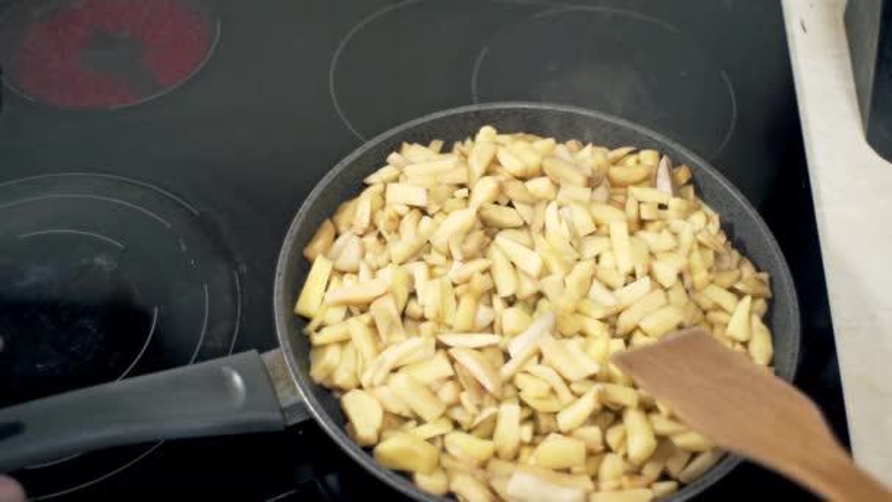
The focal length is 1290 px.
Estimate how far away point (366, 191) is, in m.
0.773
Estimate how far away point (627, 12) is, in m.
0.900
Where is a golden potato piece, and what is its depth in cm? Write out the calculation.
Location: (407, 454)
Endpoints: (374, 448), (439, 458)
Apparent span = sqrt((439 - 374)^2 + (458 - 448)^2) = 66 px
True span: about 3.4 cm
Depth = focal length * true span / apparent span = 1290 * 3.4 / 66 = 66.5 cm
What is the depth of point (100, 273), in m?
0.767
